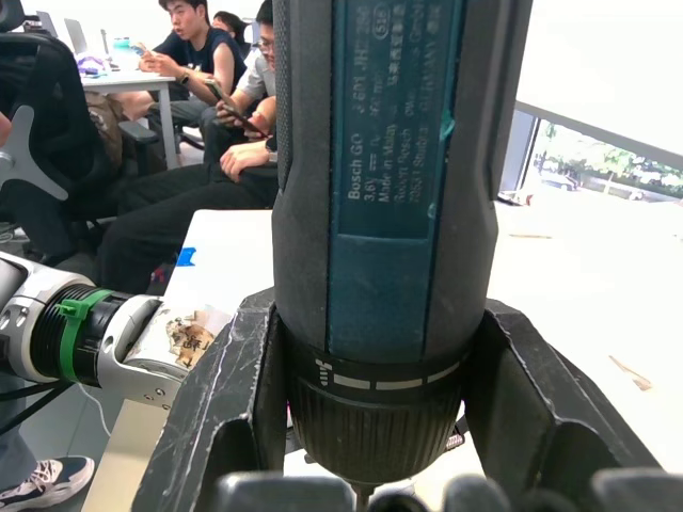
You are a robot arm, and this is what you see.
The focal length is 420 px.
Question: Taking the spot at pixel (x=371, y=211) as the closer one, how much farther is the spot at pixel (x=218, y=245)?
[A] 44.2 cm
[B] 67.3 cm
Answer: [A]

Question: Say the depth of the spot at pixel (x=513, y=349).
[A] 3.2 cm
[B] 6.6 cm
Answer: [B]

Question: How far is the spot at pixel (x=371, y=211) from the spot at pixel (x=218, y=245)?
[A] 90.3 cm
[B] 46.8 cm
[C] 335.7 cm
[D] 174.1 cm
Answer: [B]

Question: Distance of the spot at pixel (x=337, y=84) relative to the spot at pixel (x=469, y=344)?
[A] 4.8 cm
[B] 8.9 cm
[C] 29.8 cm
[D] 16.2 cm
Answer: [A]

